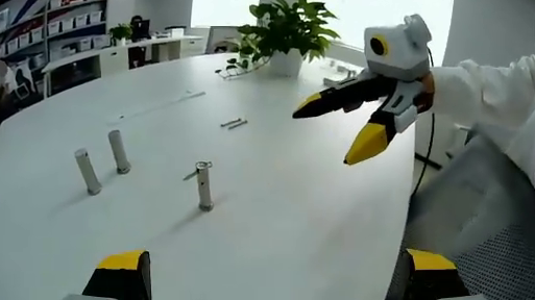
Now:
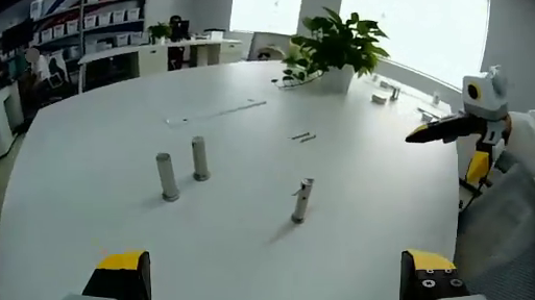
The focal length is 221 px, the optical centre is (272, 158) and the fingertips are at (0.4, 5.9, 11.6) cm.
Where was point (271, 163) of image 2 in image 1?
[193, 151]
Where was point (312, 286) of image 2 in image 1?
[210, 278]
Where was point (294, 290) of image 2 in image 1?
[191, 281]
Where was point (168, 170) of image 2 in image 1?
[88, 165]
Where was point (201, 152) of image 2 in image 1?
[119, 146]
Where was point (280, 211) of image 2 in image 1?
[187, 200]
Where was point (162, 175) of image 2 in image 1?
[83, 171]
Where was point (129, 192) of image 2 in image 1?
[62, 191]
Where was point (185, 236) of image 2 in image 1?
[98, 228]
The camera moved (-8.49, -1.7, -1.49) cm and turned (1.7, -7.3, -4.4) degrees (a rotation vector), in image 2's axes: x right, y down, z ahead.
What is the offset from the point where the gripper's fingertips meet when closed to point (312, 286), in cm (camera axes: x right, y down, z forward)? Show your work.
In image 1: (210, 278)
Lens distortion: too large to triangulate
Depth ~ 19.9 cm
Right of the camera ~ 4.2 cm
Down from the camera ~ 13.4 cm
From the fingertips = (right, down, depth) - fingertips = (4.2, 13.4, 19.9) - (0.4, 5.9, 11.6) = (3.8, 7.5, 8.3) cm
Between the fingers? no
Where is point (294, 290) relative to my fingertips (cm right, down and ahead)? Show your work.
In image 1: (191, 281)
Lens distortion: too large to triangulate
Depth ~ 19.5 cm
Right of the camera ~ 2.3 cm
Down from the camera ~ 13.4 cm
From the fingertips = (right, down, depth) - fingertips = (2.3, 13.4, 19.5) - (0.4, 5.9, 11.6) = (1.9, 7.5, 7.9) cm
Between the fingers? no
